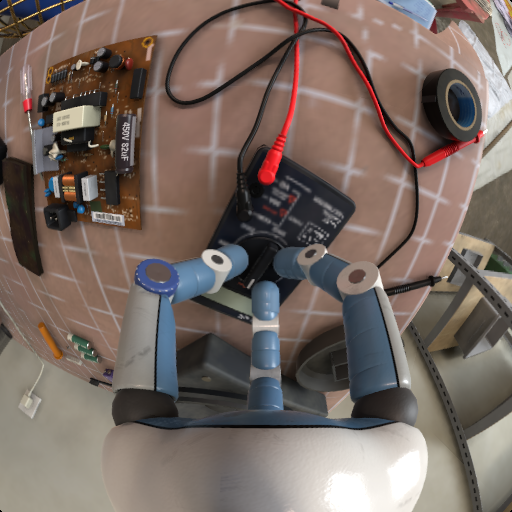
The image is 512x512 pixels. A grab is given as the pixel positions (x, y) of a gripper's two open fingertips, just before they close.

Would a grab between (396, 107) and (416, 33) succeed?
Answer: No

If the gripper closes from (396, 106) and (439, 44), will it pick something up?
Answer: No

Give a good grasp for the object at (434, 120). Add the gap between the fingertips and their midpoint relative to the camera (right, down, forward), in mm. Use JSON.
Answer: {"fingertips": [[427, 133], [452, 66]], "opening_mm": 75, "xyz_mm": [140, -119, 88]}

